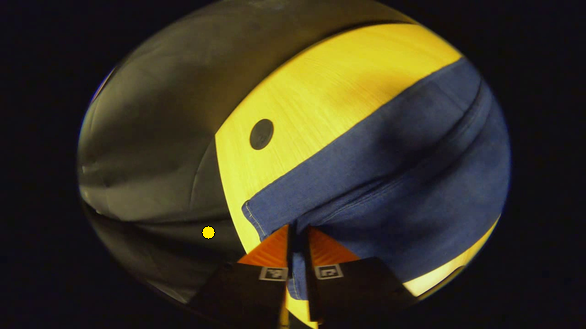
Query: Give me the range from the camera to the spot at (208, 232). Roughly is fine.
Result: The camera is 470 mm from the spot at (208, 232).
